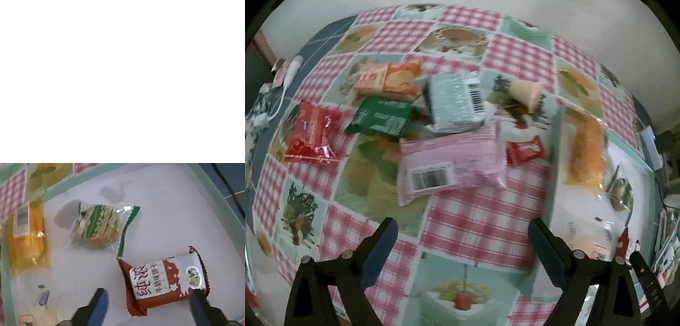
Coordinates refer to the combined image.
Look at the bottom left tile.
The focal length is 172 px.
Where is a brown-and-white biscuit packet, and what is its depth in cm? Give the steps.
Location: (164, 281)
Endpoints: (126, 288), (206, 273)
Apparent size = sqrt((206 - 126)^2 + (288 - 273)^2) = 81 px
Actual size ≈ 7.5 cm
Depth = focal length * actual size / apparent size = 172 * 7.5 / 81 = 15.9 cm
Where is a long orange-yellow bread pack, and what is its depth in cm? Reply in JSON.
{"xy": [28, 239], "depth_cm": 17.4}
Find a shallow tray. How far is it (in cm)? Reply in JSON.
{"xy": [234, 217], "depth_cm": 16.1}
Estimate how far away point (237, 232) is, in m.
0.163
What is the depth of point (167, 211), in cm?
20.3
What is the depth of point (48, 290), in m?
0.185
